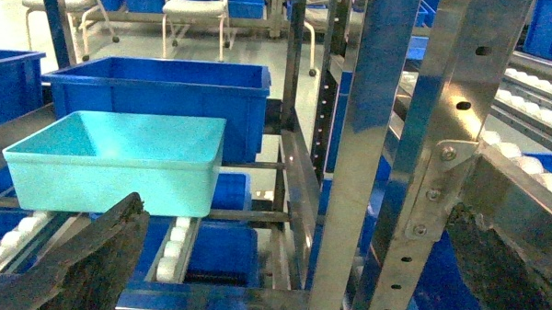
The gripper tips — how far from the perforated post at (460,124), in metres?

Estimated at 0.280 meters.

